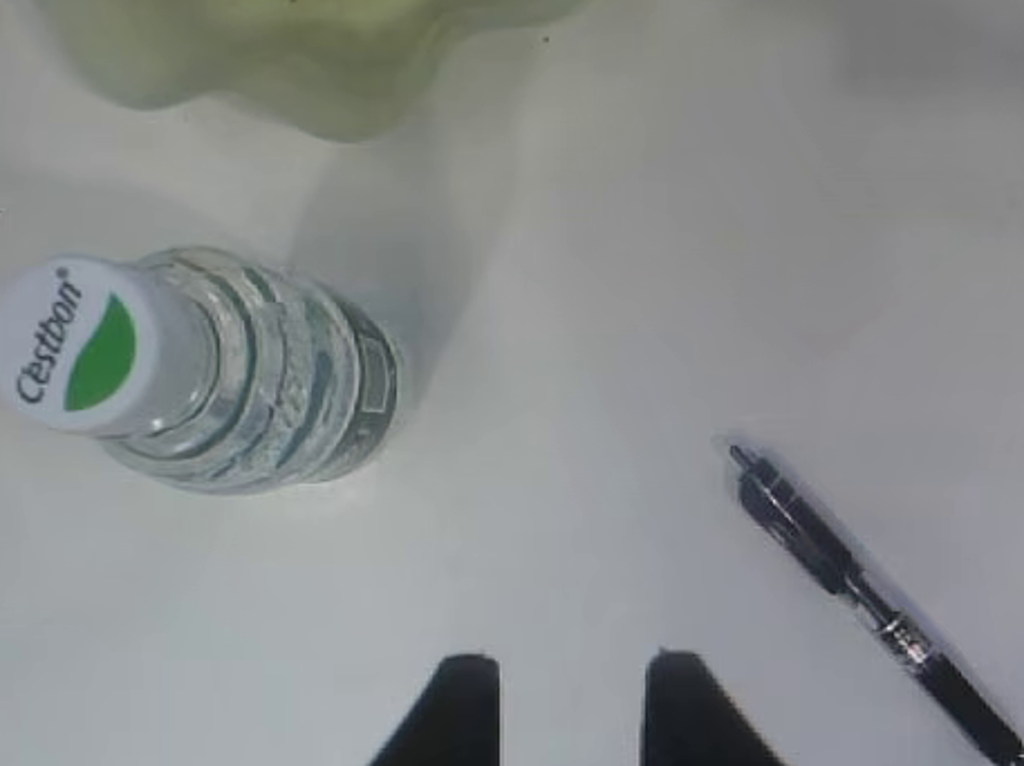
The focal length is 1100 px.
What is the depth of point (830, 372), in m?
0.362
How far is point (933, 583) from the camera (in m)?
0.361
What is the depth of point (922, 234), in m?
0.360
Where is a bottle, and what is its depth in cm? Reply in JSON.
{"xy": [218, 375], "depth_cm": 21.6}
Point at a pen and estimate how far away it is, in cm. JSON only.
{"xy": [776, 505], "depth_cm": 35.6}
